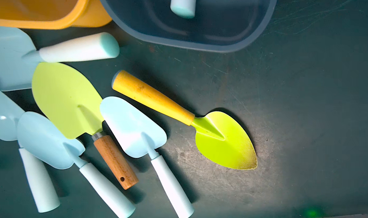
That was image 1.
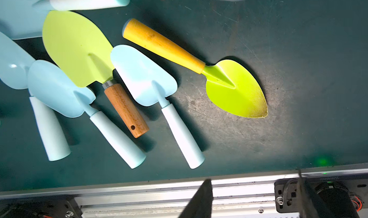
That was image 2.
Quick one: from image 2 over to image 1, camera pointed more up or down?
up
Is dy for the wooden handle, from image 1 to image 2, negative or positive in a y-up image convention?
positive
